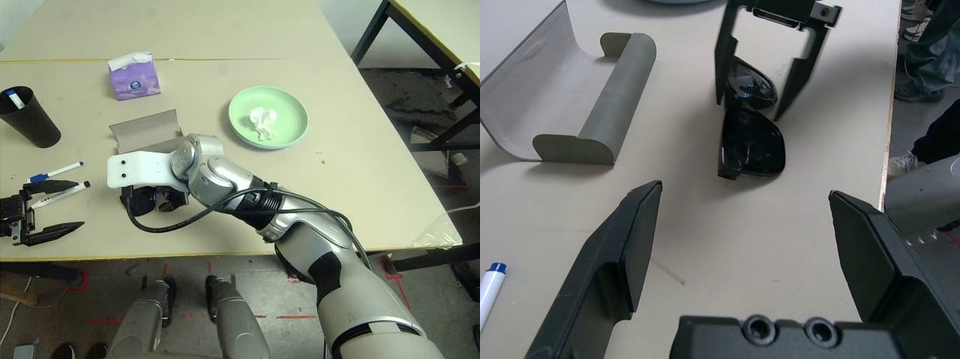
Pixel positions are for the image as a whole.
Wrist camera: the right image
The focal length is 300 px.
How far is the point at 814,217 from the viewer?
20.7 centimetres

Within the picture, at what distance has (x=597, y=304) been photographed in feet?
0.25

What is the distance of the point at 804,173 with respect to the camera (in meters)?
0.23

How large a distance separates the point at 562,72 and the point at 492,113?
105mm

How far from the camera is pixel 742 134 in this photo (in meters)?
0.23

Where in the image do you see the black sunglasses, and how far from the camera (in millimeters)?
(752, 142), 232 millimeters

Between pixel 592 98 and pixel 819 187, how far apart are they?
22.4cm

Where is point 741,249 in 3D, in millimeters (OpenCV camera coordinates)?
(14, 44, 191)

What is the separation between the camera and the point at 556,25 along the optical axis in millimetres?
279

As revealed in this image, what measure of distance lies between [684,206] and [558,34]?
0.22 meters

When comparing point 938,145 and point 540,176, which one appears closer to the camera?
point 540,176

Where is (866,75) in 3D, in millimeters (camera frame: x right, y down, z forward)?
(159, -115, 317)

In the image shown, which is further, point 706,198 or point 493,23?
point 493,23

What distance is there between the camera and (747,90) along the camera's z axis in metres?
0.27

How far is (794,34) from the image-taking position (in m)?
0.37

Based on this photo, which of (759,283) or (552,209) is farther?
(552,209)

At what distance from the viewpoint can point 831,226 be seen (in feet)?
0.67

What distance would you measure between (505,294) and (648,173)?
11.5 centimetres
